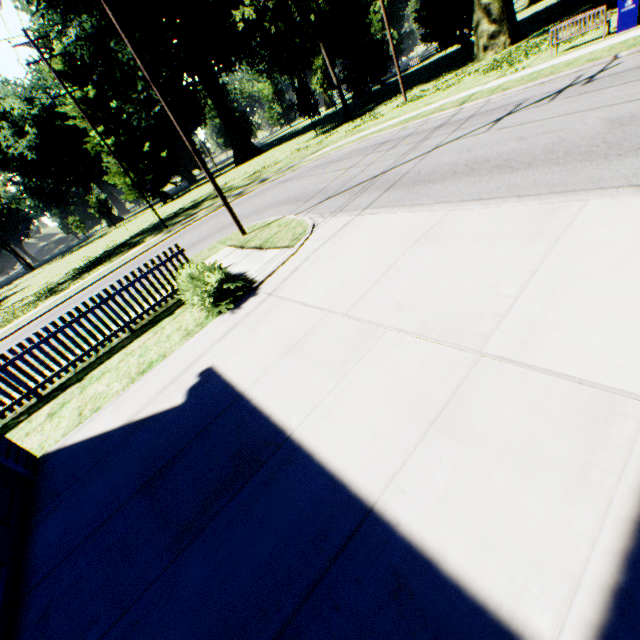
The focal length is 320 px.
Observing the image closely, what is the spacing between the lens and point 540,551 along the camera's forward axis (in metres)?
2.02

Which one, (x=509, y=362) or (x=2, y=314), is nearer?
(x=509, y=362)

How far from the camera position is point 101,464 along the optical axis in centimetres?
465

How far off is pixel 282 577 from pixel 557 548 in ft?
6.38

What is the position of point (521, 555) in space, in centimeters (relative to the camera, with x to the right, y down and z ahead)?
(129, 150, 204)

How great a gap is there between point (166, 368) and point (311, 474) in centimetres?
424

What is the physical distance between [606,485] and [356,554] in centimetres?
179

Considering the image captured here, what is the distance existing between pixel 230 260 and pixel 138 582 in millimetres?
8113

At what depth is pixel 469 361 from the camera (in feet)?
11.0

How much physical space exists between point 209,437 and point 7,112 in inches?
3239

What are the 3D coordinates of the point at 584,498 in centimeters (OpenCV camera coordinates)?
(176, 119, 213)

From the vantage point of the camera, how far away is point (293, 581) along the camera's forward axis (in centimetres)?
246

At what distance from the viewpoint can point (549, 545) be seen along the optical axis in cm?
202

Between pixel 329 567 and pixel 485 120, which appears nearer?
pixel 329 567

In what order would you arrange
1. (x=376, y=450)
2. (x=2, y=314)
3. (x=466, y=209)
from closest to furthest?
(x=376, y=450) < (x=466, y=209) < (x=2, y=314)

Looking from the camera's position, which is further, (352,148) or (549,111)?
(352,148)

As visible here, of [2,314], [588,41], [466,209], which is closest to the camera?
[466,209]

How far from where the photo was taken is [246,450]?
370 centimetres

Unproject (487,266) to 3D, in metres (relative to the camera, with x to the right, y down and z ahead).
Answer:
(2.29, -0.73, 4.38)

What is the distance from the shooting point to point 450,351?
11.7 ft

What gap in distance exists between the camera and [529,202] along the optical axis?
526 centimetres

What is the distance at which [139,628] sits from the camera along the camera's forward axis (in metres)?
2.67

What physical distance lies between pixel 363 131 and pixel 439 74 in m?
15.9
